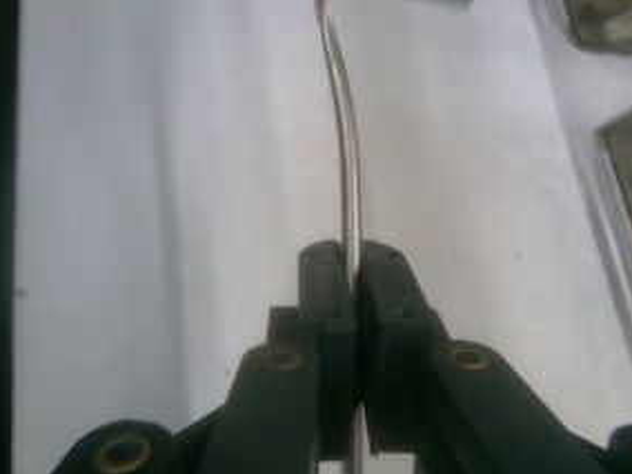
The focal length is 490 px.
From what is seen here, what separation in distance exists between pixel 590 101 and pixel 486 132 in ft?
0.247

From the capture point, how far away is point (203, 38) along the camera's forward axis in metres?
0.192

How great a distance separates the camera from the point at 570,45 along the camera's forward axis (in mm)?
265

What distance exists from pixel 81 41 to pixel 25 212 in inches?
2.68

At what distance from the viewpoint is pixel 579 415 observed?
19.8 cm

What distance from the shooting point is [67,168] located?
16.1cm

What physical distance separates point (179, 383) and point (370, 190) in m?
0.103

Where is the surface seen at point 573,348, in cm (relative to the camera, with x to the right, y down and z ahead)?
(11.0, 4.8, 20.7)

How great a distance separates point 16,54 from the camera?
0.168 metres

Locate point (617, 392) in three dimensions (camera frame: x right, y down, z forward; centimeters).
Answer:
(12.9, 6.7, 20.8)

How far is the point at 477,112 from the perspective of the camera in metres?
0.228

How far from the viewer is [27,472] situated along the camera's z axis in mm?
133

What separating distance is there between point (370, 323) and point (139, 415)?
9.9 centimetres

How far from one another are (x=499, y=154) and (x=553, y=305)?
7.2 centimetres

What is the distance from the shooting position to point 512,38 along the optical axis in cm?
25.1

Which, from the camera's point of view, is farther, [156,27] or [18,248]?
[156,27]

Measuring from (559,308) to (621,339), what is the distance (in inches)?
1.39

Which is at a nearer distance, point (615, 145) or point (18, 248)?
point (18, 248)

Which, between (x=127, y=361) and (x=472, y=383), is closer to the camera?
(x=472, y=383)

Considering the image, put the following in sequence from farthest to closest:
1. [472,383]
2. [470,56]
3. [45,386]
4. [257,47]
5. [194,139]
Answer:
[470,56], [257,47], [194,139], [45,386], [472,383]

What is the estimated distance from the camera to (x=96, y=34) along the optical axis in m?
0.178

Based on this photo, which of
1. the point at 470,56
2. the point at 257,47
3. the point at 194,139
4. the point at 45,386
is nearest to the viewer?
the point at 45,386

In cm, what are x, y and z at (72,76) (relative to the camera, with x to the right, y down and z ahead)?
(-8.7, -5.7, 17.0)
